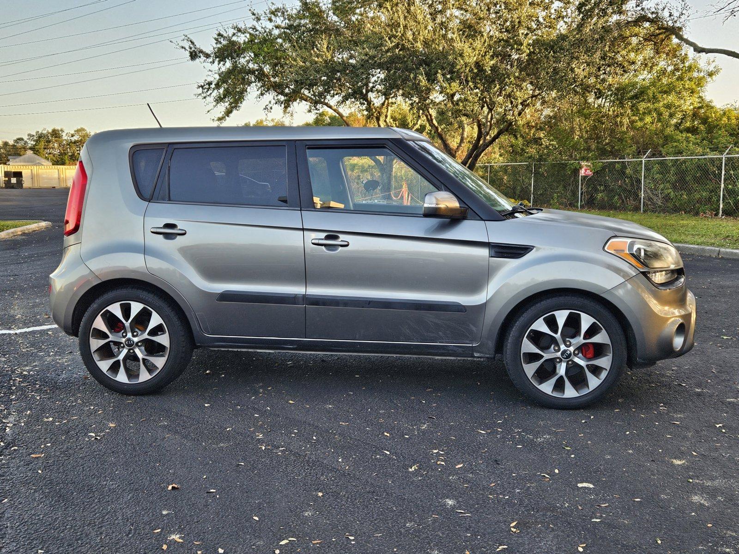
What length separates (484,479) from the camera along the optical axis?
3.28 m

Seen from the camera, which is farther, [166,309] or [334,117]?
[334,117]

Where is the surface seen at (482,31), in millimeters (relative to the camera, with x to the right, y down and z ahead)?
(3893, -8428, 21953)

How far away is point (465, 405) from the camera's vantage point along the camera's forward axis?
4359 millimetres

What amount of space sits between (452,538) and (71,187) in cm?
337

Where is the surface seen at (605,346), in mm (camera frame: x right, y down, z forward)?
(1546, 456, 4191)

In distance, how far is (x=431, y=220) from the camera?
4242mm

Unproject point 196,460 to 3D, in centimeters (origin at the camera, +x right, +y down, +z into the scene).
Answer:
(-96, 101, 353)

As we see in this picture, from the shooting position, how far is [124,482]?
3.26m

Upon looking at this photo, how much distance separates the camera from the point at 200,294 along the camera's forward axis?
4453 mm

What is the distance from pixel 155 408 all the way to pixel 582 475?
9.03 feet

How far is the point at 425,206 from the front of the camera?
415 cm

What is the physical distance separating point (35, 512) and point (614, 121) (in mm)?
25596

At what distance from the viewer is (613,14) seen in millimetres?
19781

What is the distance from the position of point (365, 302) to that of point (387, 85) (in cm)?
1975

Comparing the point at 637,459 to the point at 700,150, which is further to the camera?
the point at 700,150

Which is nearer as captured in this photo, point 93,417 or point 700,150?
point 93,417

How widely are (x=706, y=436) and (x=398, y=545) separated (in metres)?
2.23

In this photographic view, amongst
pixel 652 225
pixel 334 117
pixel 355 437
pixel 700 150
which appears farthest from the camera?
pixel 334 117

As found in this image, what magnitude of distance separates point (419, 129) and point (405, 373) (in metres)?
28.3

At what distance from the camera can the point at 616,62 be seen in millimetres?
21203

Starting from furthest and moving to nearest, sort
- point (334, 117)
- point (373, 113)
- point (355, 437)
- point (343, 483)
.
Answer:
point (334, 117)
point (373, 113)
point (355, 437)
point (343, 483)

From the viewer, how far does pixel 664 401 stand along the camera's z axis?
14.5 feet
